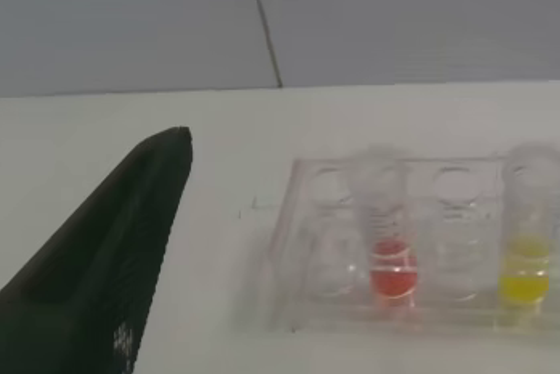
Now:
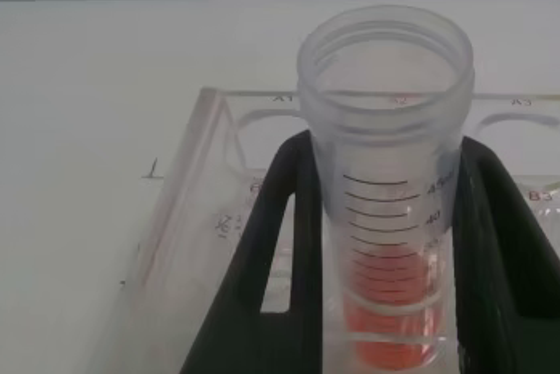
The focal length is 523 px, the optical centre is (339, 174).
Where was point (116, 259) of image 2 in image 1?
[241, 255]
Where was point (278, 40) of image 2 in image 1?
[328, 116]
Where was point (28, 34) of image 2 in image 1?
[164, 118]
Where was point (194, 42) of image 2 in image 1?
[274, 120]
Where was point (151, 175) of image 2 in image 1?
[254, 206]
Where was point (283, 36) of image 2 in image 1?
[331, 113]
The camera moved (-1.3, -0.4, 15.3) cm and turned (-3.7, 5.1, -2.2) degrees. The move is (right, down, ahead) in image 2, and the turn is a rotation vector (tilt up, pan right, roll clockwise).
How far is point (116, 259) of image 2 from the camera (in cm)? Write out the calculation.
In image 1: (241, 255)
Lens distortion: small
Without the rotation = (241, 255) rotated by (3.7, -5.1, 2.2) degrees = (190, 217)
Parallax in x = 190 − 116 = 74 px
Pixels from centre = 190 − 339 = -149 px
Depth = (focal length × move right − pixels from centre × move ahead) / parallax = (523 × (-1.3) − (-149) × 15.3) / 74 = (-679.9 − (-2279.7)) / 74 = 1599.8 / 74 = 21.6 cm
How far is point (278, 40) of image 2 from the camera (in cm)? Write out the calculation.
In image 1: (328, 116)
Lens distortion: small
Without the rotation = (328, 116) rotated by (3.7, -5.1, 2.2) degrees = (284, 80)
Parallax in y = 80 − 40 = 40 px
Pixels from centre = 80 − 174 = -94 px
Depth = (focal length × move down − pixels from centre × move ahead) / parallax = (523 × (-0.4) − (-94) × 15.3) / 40 = (-209.2 − (-1438.2)) / 40 = 1229 / 40 = 30.7 cm
